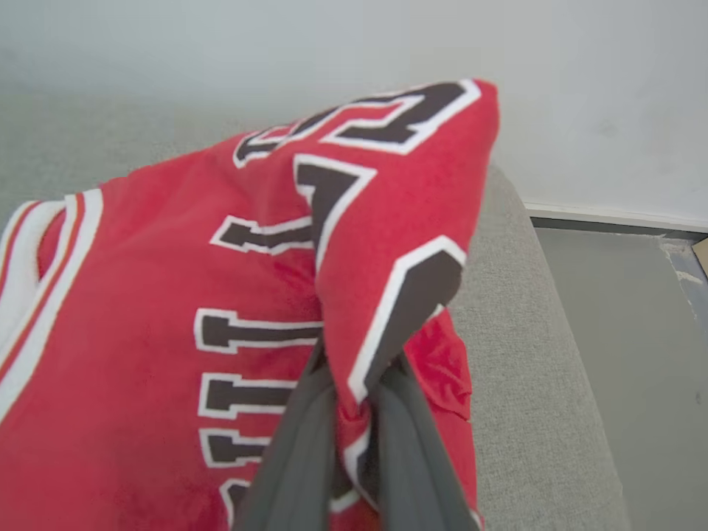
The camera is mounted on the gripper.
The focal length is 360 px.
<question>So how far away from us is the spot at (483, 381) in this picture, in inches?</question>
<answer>8.8 in</answer>
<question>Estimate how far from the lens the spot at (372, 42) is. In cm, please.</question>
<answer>39.7 cm</answer>
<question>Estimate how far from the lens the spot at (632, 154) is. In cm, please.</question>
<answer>54.0 cm</answer>
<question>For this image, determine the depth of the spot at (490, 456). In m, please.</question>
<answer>0.200 m</answer>
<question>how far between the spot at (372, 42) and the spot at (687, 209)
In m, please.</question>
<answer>0.698 m</answer>
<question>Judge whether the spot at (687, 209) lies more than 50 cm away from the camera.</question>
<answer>Yep</answer>
